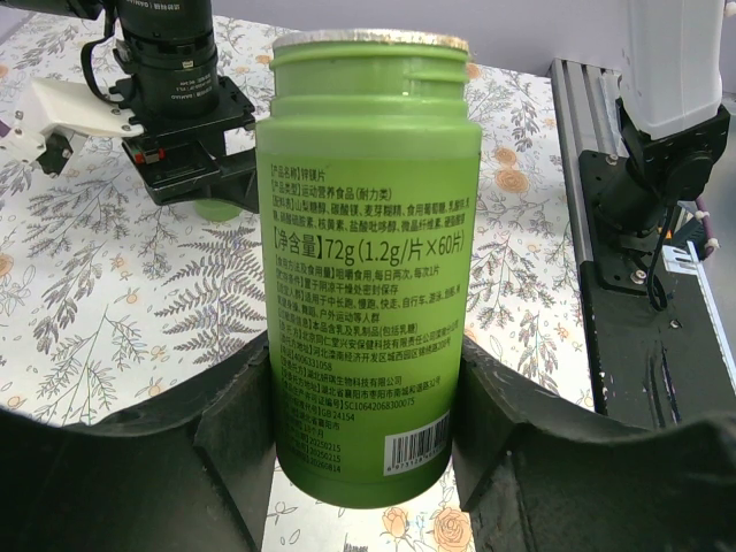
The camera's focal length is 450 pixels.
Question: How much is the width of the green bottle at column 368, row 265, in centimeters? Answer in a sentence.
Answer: Side to side, the width of the green bottle at column 368, row 265 is about 4.5 cm.

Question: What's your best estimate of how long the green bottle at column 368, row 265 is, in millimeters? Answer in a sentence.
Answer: Tip to tip, the green bottle at column 368, row 265 measures about 101 mm.

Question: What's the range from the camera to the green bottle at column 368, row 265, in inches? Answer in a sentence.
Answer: The distance from the camera to the green bottle at column 368, row 265 is 3.4 in.

